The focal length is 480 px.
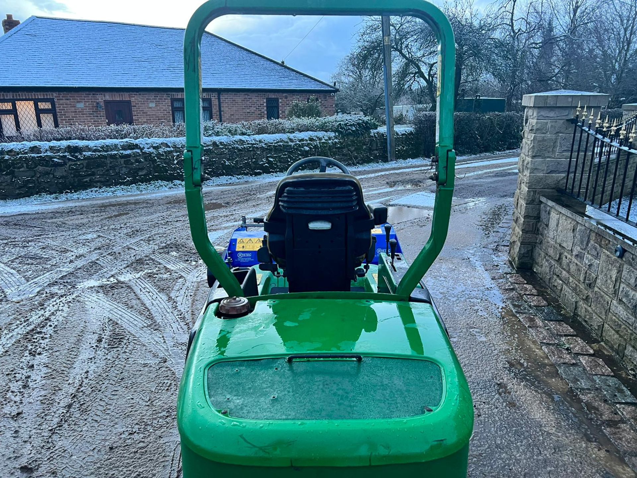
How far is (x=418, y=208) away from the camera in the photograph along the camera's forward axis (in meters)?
9.38

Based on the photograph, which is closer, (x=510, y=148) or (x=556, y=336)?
(x=556, y=336)

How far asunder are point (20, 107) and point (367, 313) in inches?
777

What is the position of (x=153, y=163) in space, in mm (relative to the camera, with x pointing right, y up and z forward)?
(-4221, 1918, 12156)

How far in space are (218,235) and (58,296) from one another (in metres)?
2.70

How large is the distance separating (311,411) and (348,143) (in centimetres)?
1474

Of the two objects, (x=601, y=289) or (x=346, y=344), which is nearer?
(x=346, y=344)

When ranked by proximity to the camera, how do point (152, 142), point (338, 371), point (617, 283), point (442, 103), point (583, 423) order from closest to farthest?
1. point (338, 371)
2. point (442, 103)
3. point (583, 423)
4. point (617, 283)
5. point (152, 142)

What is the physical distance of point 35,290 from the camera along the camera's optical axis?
5.52 metres

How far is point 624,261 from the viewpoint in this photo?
388 centimetres

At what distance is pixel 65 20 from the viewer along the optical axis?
20.6 meters

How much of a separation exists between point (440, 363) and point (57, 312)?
4.51m

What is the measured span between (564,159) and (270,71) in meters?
19.8

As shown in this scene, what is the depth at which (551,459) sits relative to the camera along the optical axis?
9.45 ft

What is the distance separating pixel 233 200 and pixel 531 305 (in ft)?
22.9

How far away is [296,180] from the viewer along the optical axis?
2.56 meters

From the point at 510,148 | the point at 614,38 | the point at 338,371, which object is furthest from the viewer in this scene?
the point at 614,38

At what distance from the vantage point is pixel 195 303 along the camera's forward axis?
202 inches

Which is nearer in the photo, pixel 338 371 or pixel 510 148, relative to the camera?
pixel 338 371

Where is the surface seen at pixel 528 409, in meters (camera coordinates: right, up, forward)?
(1.48, -1.20, 3.35)

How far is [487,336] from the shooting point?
4.41 metres

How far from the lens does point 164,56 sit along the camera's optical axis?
2117cm

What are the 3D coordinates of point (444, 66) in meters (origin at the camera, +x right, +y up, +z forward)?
(0.60, 0.83, 2.29)
